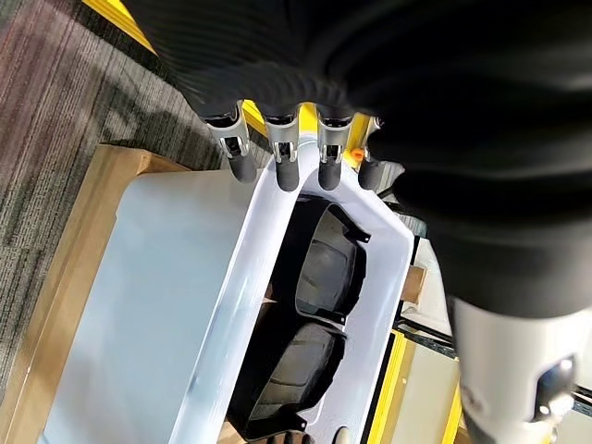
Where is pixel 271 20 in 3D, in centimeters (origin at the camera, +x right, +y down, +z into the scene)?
(-0.6, -4.3, 5.7)

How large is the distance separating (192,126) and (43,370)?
0.460 m

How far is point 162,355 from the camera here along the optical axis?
251 mm

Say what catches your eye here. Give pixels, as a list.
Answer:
- plastic box (250,278)

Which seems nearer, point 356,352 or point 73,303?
point 73,303

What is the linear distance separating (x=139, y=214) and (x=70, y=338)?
0.626ft

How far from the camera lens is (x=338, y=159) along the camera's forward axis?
0.155m

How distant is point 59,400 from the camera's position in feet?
1.150

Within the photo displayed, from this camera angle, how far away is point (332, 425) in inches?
19.76

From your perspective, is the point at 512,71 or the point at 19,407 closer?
the point at 512,71

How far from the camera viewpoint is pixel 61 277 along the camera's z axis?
1.396 feet

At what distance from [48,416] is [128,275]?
22.6 cm

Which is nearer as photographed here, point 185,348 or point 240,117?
point 240,117

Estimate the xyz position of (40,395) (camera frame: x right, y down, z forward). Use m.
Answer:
(-0.349, 0.208, 0.383)

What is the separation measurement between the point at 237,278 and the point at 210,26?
143 mm

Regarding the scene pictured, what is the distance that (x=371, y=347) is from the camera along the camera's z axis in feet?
1.637

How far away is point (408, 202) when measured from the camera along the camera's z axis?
0.067 metres

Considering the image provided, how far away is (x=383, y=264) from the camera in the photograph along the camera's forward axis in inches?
19.95
